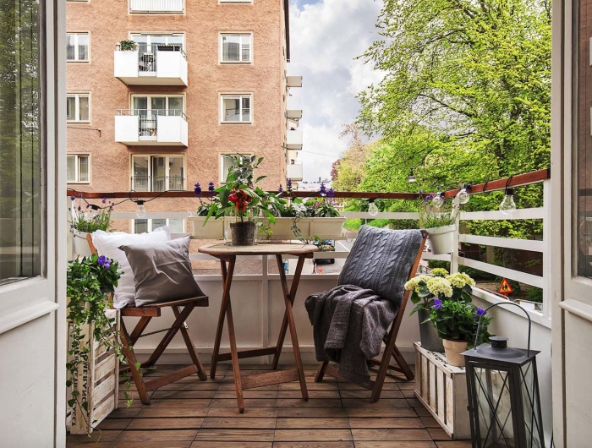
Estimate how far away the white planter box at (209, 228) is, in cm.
275.8
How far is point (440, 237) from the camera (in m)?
2.699
